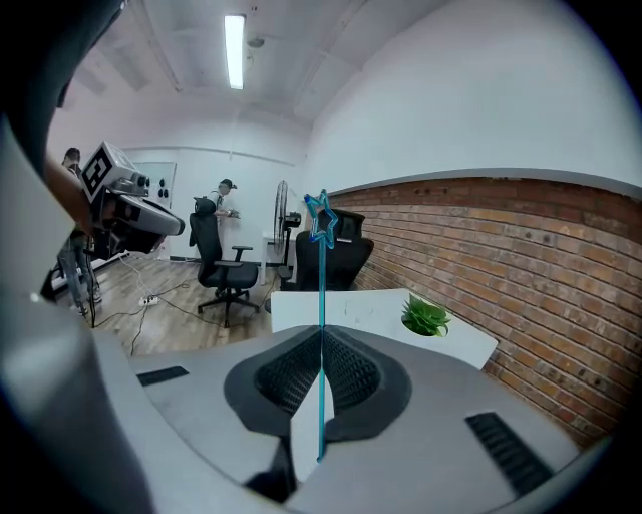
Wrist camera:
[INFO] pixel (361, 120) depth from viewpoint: 116.3 cm.
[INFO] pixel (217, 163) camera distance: 217.4 cm.
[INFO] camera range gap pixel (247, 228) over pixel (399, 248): 169.5 cm.
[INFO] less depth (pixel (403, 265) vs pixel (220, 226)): Pixel (403, 265).
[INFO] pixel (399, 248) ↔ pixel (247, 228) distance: 262.8 cm.
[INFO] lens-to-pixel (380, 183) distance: 104.1 cm.
